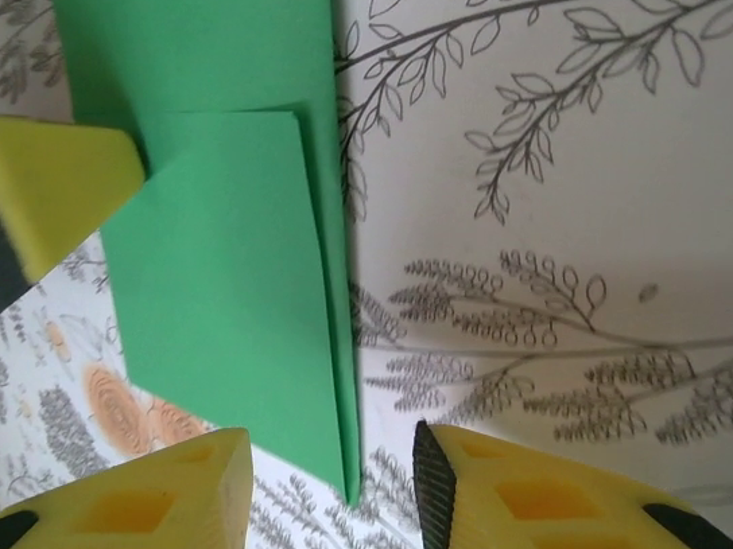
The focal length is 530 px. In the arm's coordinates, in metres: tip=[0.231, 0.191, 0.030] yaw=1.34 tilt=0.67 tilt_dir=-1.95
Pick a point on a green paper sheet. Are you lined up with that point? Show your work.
Green paper sheet: at (186, 19)
Going straight down, the gripper lands at: (398, 391)
Offset right in the image: about -0.052 m
Offset up in the image: about 0.073 m
Image right, in the arm's axes = (cos(yaw), sin(yaw)) = (cos(1.34), sin(1.34)) = (0.229, 0.973)
Image up, in the arm's axes = (-sin(yaw), cos(yaw)) = (-0.973, 0.229)
Move = offset right * image right + offset up * image up = -0.052 * (0.229, 0.973) + 0.073 * (-0.973, 0.229) = (-0.083, -0.034) m
Goal = tip + move = (0.231, 0.191) + (-0.083, -0.034) = (0.148, 0.157) m
Length of the move = sqrt((-0.083)^2 + (-0.034)^2) = 0.090 m
Lined up (within 0.02 m)? 0.090 >= 0.02, so no
